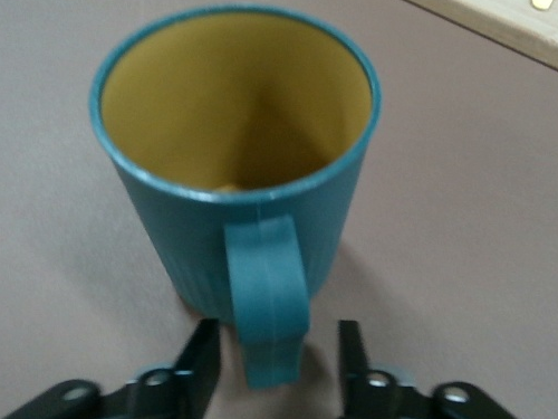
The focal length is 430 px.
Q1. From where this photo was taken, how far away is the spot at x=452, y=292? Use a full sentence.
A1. The spot at x=452, y=292 is at a depth of 19 centimeters.

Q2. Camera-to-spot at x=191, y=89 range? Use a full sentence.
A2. From the lens, the spot at x=191, y=89 is about 16 centimeters away.

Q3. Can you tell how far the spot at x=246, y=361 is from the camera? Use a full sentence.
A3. The photo places the spot at x=246, y=361 at a depth of 12 centimeters.

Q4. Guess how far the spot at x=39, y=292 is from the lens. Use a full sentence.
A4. The spot at x=39, y=292 is at a depth of 19 centimeters.

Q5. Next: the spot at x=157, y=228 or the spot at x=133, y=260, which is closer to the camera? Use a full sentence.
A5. The spot at x=157, y=228 and the spot at x=133, y=260 differ in depth, and the closer of them is the spot at x=157, y=228.

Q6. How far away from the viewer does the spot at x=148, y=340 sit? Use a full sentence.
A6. The spot at x=148, y=340 lies at roughly 18 centimeters from the camera.

